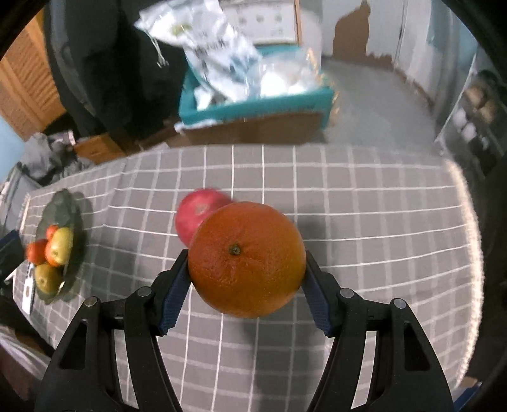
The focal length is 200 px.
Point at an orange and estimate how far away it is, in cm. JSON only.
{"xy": [247, 258], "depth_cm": 8.6}
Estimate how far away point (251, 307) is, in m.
0.09
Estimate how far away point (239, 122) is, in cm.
40.9
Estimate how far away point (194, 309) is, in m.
0.20
